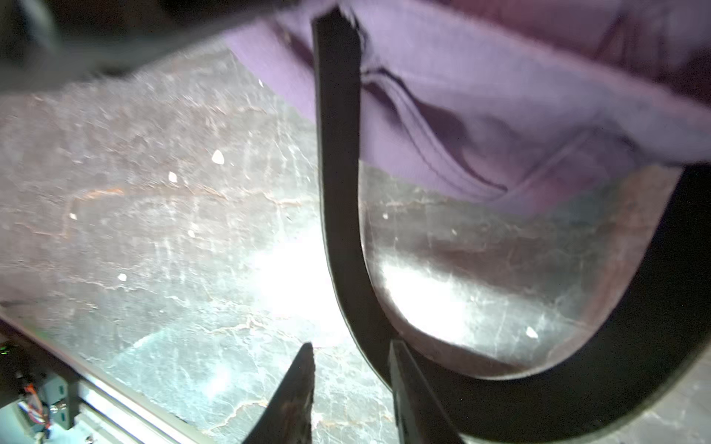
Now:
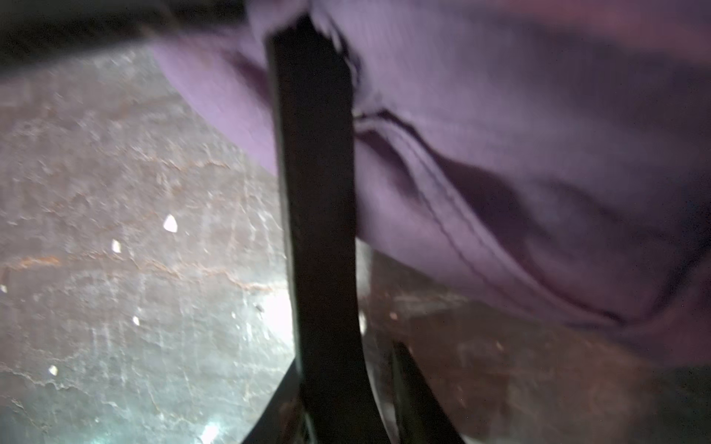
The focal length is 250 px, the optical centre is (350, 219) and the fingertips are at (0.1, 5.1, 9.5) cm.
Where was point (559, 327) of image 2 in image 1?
[491, 217]
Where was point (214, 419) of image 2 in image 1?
[255, 300]
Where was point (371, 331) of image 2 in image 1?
[369, 228]
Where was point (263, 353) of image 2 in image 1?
[293, 250]
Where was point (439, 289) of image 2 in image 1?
[416, 195]
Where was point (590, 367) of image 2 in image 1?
[508, 241]
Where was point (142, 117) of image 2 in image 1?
[192, 71]
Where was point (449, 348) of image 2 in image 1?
[422, 235]
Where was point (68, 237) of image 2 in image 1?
[130, 171]
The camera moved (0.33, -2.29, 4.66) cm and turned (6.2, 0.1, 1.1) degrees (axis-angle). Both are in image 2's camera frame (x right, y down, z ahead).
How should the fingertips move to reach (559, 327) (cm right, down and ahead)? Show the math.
Same point in image 1: (491, 217)
Lens distortion: small
Without the rotation = (491, 217) rotated by (-6.2, -0.1, -1.1) degrees = (491, 241)
Shift in y = 241 - 327 = -86 px
Pixels from centre = 241 - 219 = 22 px
Depth = (focal length × move down - pixels from centre × move ahead) / shift = (250 × (-2.29) - 22 × 4.66) / (-86) = (-572.5 - 102.52) / (-86) = -675.02 / (-86) = 7.8 cm
Right of the camera ≈ 6.6 cm
Down from the camera ≈ 3.2 cm
Offset = (right, down, depth) - fingertips = (6.6, 3.2, 7.8) - (0.1, 5.1, 9.5) = (6.5, -1.9, -1.7) cm
Would closing now pinch that exact spot? no
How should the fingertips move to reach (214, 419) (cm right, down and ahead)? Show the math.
Same point in image 1: (255, 300)
Lens distortion: small
Without the rotation = (255, 300) rotated by (-6.2, -0.1, -1.1) degrees = (252, 333)
Shift in y = 333 - 419 = -86 px
Pixels from centre = 333 - 219 = 114 px
Depth = (focal length × move down - pixels from centre × move ahead) / shift = (250 × (-2.29) - 114 × 4.66) / (-86) = (-572.5 - 531.24) / (-86) = -1103.74 / (-86) = 12.8 cm
Right of the camera ≈ -7.0 cm
Down from the camera ≈ 9.6 cm
Offset = (right, down, depth) - fingertips = (-7.0, 9.6, 12.8) - (0.1, 5.1, 9.5) = (-7.1, 4.5, 3.3) cm
Would closing now pinch that exact spot? no
